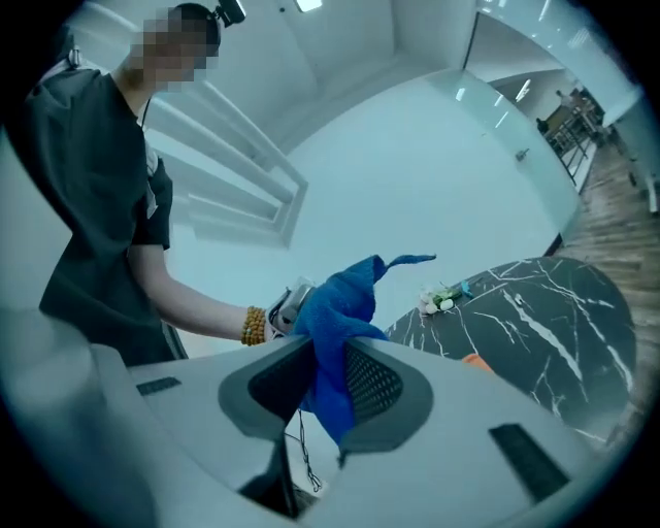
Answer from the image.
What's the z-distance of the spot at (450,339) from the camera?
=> 35.2 centimetres
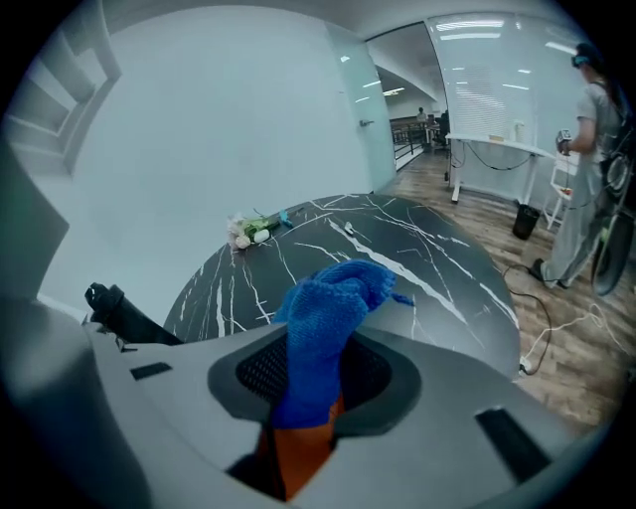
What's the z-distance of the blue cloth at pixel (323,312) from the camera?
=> 7.2 centimetres
